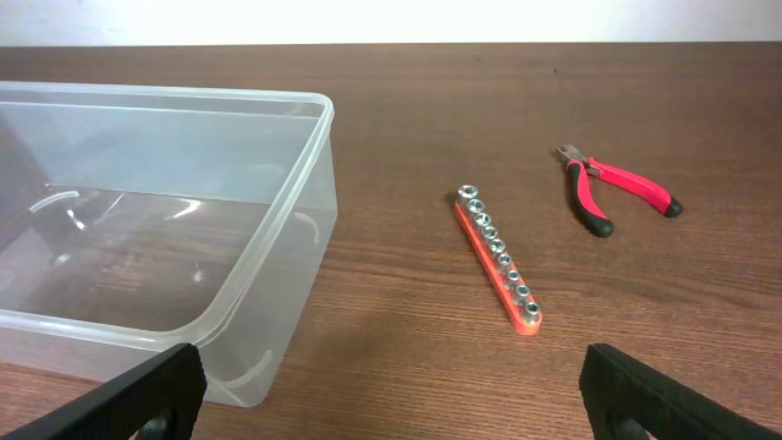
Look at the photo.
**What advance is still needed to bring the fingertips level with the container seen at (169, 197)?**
26.4 centimeters

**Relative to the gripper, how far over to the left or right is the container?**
20.2 centimeters left

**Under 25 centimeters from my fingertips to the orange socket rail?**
yes

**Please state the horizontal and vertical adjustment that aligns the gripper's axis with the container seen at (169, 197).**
20.2 centimeters left; 6.1 centimeters down

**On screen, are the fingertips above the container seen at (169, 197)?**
no

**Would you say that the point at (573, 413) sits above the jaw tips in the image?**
no

